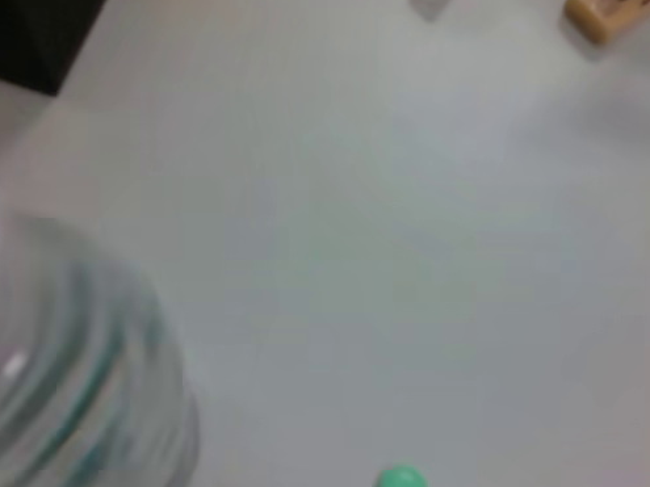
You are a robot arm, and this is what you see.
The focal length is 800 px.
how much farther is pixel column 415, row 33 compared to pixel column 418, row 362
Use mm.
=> About 47 mm.
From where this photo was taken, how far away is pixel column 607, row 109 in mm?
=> About 309 mm from the camera.
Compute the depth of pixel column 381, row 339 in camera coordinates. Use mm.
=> Looks like 269 mm.
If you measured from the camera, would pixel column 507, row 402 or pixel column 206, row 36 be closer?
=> Pixel column 507, row 402 is closer.
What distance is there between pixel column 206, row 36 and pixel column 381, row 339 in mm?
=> I get 134 mm.
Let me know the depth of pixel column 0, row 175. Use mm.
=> Around 277 mm.
